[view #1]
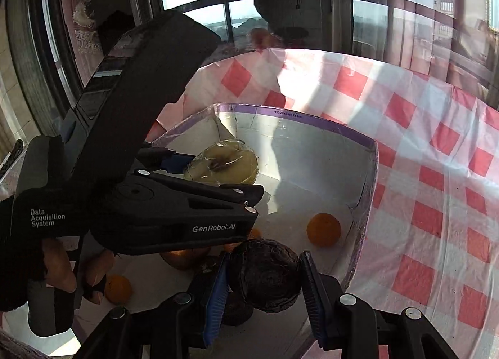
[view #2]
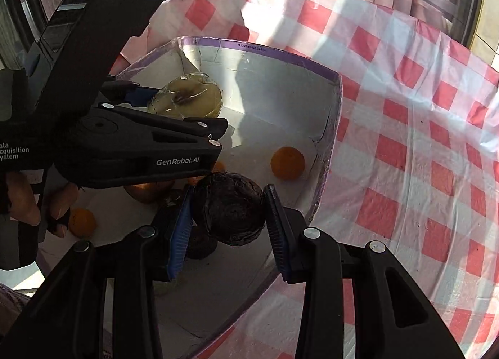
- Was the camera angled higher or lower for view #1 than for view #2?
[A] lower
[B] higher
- B
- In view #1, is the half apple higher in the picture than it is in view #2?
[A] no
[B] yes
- A
